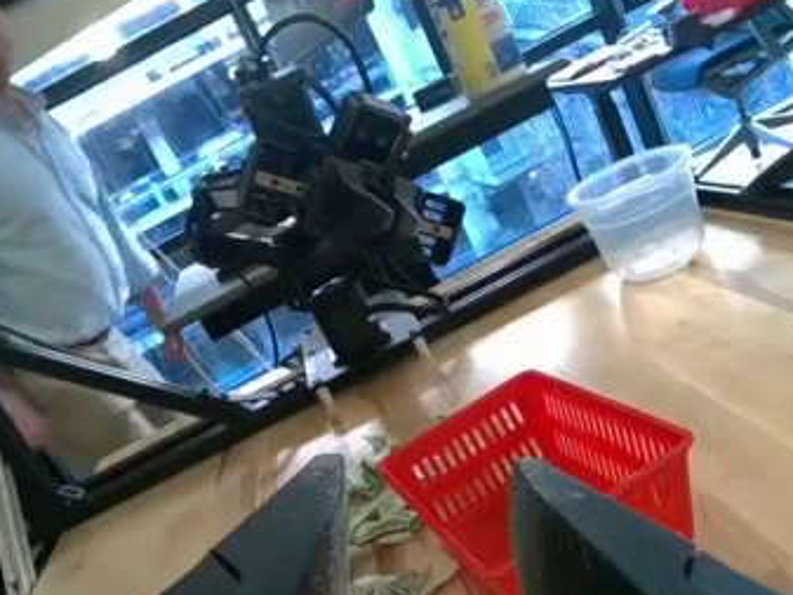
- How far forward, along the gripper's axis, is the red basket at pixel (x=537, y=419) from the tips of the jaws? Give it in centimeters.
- 32.4 cm
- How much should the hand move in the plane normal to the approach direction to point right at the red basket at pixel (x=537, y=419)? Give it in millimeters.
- 93 mm right, then 143 mm down
